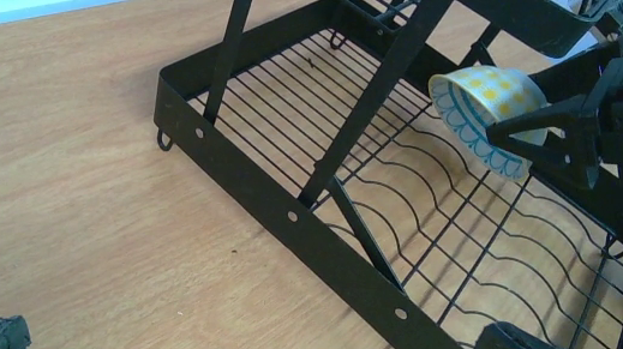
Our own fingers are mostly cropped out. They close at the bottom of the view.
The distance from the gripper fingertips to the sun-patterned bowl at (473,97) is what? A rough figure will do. It measures 36 centimetres.
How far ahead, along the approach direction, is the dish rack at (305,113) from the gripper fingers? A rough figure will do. Around 40 centimetres forward.
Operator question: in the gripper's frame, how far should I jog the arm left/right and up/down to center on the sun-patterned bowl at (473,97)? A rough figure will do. It's 18 centimetres right and 3 centimetres down in the gripper's frame.
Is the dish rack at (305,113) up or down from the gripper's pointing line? In the gripper's frame, the vertical direction toward the dish rack at (305,113) is down.
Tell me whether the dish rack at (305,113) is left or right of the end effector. Should be right.
